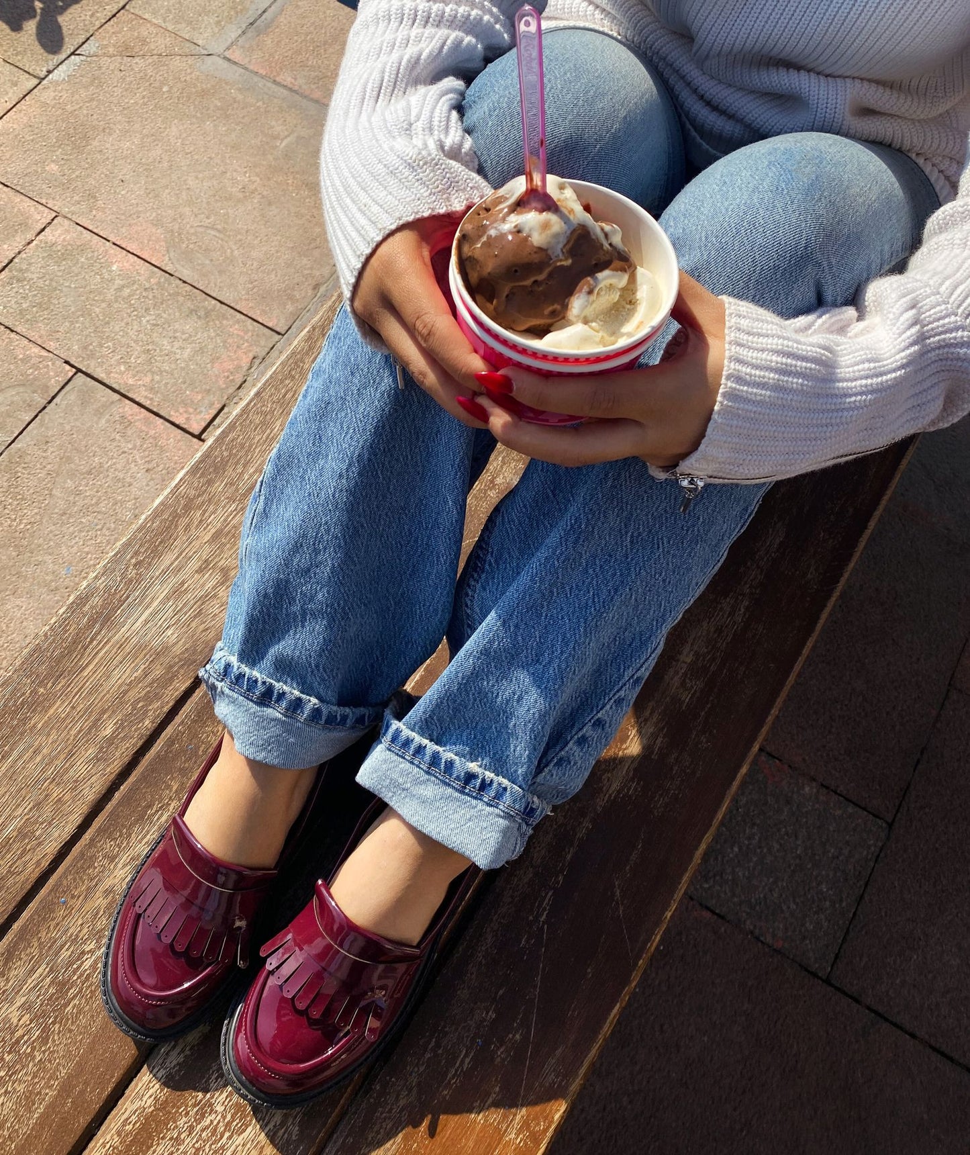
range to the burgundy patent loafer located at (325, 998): 28 inches.
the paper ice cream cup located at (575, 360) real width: 4 inches.
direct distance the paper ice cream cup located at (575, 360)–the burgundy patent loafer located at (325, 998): 16 inches.
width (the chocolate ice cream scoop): 3 inches.
